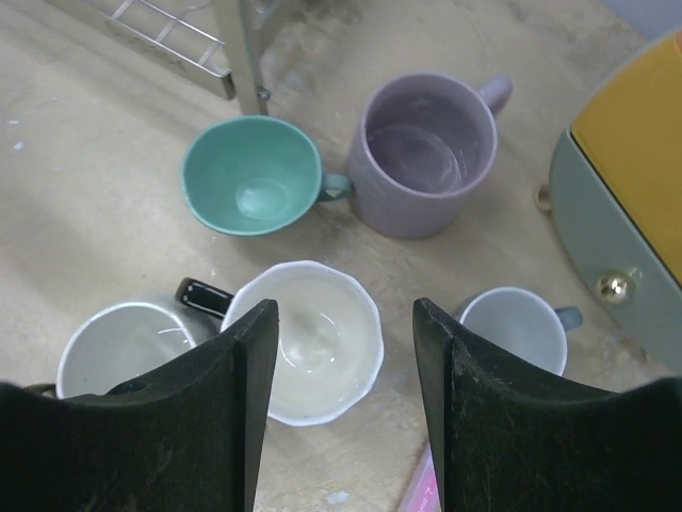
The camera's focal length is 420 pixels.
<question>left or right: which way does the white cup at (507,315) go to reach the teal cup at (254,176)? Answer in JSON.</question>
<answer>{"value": "left"}</answer>
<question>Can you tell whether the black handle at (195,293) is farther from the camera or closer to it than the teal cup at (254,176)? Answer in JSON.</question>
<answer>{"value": "closer"}</answer>
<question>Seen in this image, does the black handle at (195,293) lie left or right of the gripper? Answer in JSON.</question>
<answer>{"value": "left"}</answer>
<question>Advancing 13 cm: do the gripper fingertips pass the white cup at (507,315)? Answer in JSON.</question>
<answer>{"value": true}</answer>
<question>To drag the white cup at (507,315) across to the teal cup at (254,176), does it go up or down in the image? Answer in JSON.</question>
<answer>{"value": "up"}</answer>
